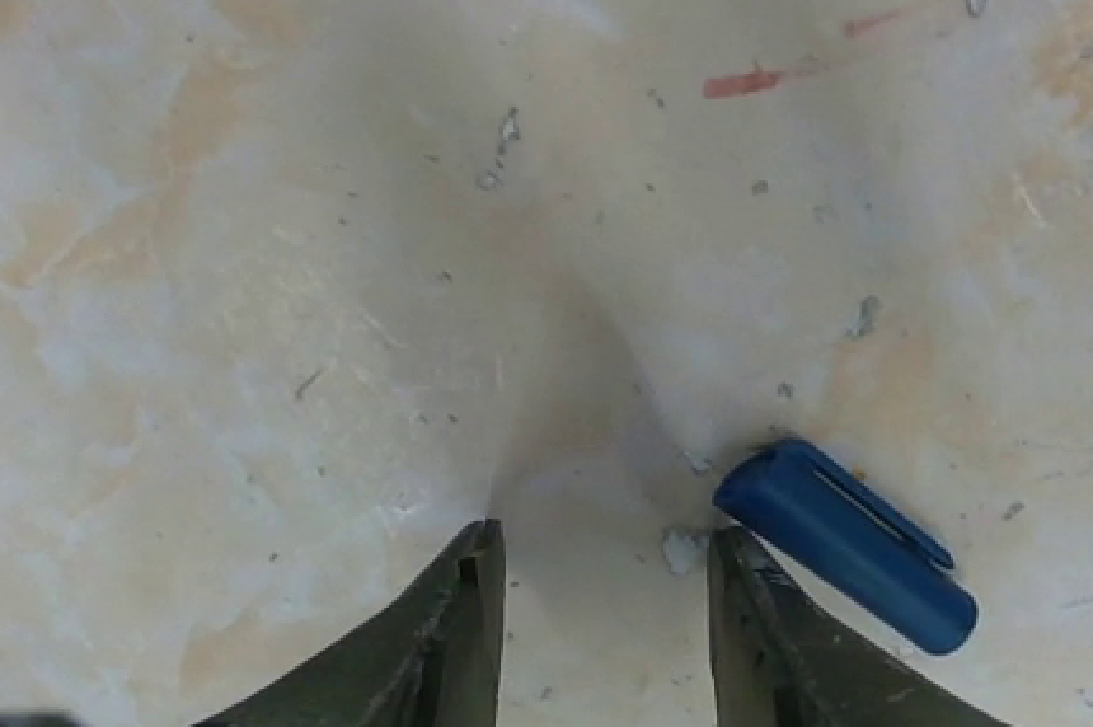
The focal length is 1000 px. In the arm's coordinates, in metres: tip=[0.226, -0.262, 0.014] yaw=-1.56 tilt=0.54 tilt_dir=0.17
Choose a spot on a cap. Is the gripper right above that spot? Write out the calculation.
Cap: at (845, 547)
Going straight down, the gripper lands at: (611, 545)
Error right in the picture ≈ 0.033 m
Error up in the picture ≈ 0.006 m
Picture right, in the arm's axes = (cos(yaw), sin(yaw)) = (cos(-1.56), sin(-1.56)) = (0.011, -1.000)
Picture up, in the arm's axes = (-sin(yaw), cos(yaw)) = (1.000, 0.011)
Move = error right × picture right + error up × picture up = 0.033 × (0.011, -1.000) + 0.006 × (1.000, 0.011) = (0.006, -0.033) m
New position = tip + move = (0.226, -0.262) + (0.006, -0.033) = (0.232, -0.295) m
Distance to move = √(0.006² + (-0.033)²) = 0.034 m
Lined up (within 0.02 m)? 0.034 ≥ 0.02, so no
